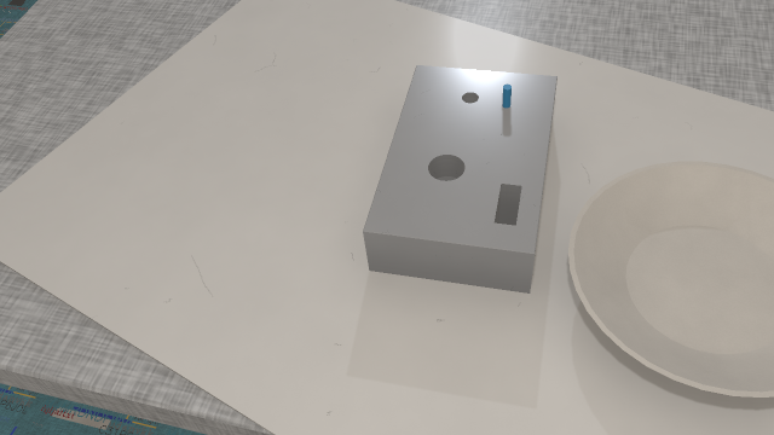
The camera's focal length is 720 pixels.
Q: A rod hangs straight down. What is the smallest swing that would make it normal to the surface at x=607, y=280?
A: 32 degrees
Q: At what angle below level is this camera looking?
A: 49 degrees
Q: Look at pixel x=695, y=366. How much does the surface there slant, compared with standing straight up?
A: 56 degrees
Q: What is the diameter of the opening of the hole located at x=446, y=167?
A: 0.022 metres
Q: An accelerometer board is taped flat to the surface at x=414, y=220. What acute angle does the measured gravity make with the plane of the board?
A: 90 degrees
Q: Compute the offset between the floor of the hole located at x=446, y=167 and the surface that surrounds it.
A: 0.019 metres
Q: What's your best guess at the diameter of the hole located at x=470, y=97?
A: 0.011 metres
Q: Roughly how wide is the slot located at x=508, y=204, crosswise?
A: 0.012 metres
